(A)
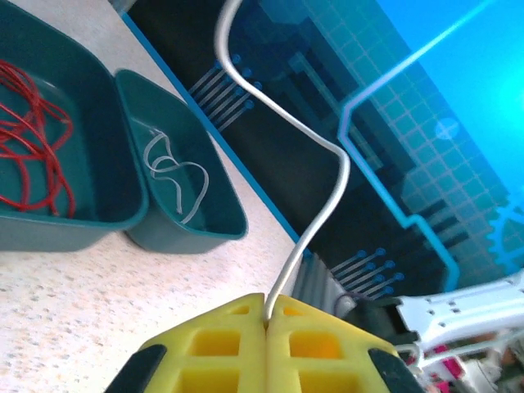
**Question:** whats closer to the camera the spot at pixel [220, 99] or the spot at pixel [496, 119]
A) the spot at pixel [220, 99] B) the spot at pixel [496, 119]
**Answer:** B)

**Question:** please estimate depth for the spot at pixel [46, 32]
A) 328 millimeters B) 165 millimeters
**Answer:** A)

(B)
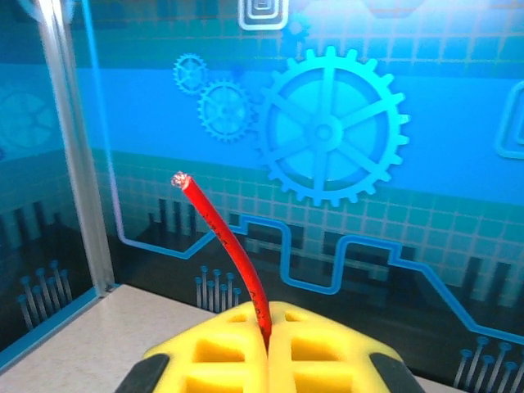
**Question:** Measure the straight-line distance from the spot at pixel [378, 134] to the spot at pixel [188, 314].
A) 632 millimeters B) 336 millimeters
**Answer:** A)

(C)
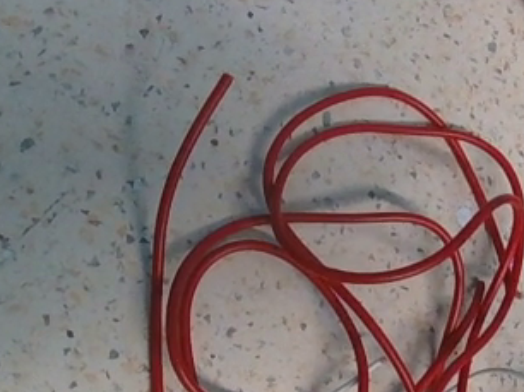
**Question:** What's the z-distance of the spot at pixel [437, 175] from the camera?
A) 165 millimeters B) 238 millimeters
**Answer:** B)

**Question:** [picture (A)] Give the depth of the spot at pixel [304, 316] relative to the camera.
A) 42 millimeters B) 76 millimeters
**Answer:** B)

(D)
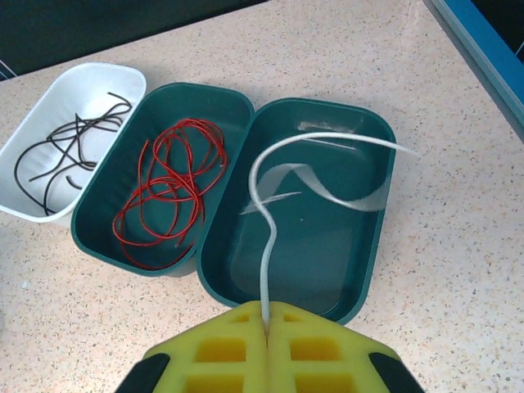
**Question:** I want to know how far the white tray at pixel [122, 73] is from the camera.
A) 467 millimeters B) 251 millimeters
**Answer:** A)

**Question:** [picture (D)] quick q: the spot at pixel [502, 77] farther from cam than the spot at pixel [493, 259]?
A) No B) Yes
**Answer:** B)

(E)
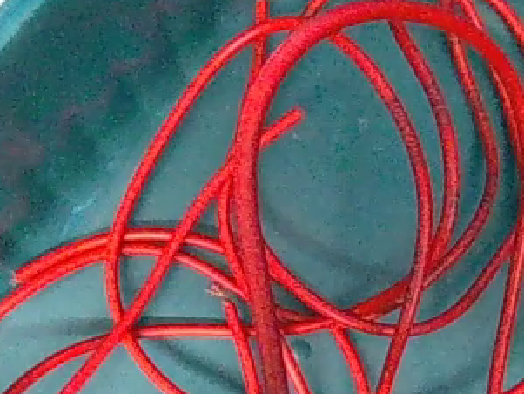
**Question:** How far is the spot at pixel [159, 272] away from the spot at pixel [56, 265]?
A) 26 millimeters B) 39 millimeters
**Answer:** A)

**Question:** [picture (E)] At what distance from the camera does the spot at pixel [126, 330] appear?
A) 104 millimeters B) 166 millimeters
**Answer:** B)

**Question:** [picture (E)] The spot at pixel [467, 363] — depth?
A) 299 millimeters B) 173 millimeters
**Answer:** B)

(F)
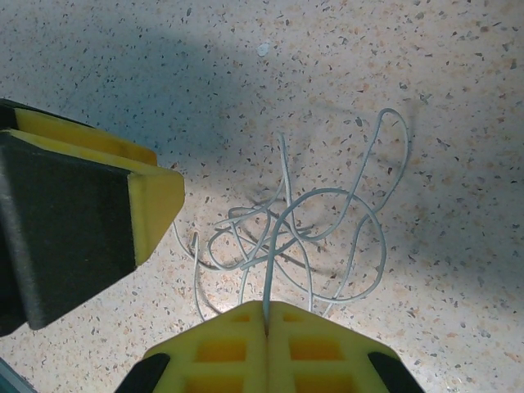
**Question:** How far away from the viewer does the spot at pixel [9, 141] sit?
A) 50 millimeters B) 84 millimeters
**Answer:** B)

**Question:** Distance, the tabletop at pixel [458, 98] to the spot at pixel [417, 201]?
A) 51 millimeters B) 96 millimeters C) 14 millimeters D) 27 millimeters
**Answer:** A)

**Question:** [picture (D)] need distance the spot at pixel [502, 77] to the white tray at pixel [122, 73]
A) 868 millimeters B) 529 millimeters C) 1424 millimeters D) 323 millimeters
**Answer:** B)

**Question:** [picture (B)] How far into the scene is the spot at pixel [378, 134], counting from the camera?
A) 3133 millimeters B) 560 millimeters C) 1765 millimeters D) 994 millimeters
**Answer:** B)

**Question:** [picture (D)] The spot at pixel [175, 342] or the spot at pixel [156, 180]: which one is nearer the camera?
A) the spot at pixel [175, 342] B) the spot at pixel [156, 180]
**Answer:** A)

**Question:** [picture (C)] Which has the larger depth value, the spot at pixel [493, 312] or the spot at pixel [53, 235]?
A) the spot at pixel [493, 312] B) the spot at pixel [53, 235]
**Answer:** A)

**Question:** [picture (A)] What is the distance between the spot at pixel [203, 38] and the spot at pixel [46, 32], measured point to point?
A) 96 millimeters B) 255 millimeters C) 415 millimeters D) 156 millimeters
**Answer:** C)

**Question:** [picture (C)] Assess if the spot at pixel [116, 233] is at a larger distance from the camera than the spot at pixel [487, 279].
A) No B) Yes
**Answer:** A)

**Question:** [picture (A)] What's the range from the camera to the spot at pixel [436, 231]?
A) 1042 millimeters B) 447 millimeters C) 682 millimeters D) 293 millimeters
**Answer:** C)

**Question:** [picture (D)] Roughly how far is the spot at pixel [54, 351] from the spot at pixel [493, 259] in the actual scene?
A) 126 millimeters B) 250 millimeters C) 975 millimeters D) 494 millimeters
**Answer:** D)

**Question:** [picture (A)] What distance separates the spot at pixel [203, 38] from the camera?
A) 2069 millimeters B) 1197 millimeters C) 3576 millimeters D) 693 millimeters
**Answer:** D)

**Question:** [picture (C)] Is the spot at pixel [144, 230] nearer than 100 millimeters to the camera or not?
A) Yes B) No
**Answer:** B)

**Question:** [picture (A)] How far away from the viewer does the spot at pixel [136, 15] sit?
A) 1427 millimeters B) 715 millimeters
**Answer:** B)

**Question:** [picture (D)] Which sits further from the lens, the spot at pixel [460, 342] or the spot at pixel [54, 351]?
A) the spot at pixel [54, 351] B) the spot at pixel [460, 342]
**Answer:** A)

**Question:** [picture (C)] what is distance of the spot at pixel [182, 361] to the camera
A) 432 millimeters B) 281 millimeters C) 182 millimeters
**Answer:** C)

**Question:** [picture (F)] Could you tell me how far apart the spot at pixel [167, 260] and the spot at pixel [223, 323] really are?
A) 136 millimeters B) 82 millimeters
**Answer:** A)

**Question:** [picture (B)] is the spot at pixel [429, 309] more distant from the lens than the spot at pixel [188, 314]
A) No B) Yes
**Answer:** A)

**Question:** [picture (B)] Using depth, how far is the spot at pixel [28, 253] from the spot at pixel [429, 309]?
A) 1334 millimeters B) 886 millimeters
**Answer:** B)

